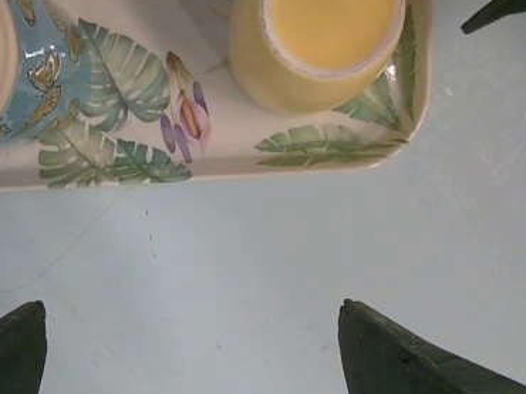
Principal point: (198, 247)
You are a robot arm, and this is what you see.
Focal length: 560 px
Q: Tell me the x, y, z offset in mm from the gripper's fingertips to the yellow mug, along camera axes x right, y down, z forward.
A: [49, -109, 67]
